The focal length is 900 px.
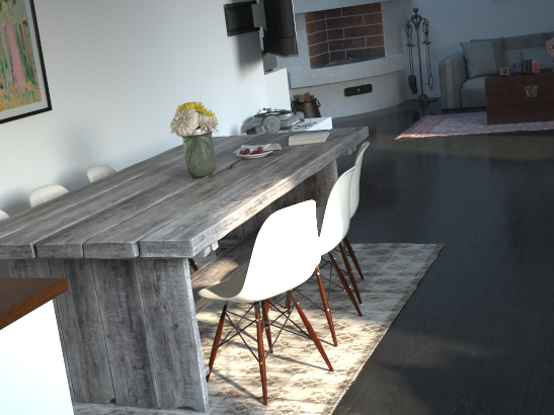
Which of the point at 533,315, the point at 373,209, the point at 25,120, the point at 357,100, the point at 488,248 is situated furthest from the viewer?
the point at 357,100

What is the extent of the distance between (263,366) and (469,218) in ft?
9.37

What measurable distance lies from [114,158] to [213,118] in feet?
5.47

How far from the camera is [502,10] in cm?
1187

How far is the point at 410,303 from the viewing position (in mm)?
4585

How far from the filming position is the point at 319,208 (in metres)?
4.97

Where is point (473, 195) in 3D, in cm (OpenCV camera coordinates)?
(144, -8, 666)

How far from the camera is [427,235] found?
5.78m

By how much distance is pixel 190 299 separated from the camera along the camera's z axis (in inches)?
138

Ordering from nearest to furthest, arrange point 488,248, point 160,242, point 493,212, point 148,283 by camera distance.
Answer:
point 160,242 < point 148,283 < point 488,248 < point 493,212

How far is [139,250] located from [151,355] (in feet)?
1.77

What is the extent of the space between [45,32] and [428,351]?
2.84 m

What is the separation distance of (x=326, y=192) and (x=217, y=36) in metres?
2.50

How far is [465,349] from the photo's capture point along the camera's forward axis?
12.9 feet

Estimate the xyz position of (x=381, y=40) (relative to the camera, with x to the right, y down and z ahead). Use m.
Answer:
(1.37, -2.19, 11.97)

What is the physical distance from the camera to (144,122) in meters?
6.16

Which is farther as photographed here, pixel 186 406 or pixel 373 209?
pixel 373 209

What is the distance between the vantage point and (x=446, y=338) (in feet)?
13.4

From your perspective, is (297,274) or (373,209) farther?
(373,209)

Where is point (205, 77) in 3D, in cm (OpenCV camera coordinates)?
(-57, -102, 705)

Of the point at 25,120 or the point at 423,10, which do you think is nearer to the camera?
the point at 25,120

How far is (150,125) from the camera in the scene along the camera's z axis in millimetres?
6232

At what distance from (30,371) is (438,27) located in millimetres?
10686
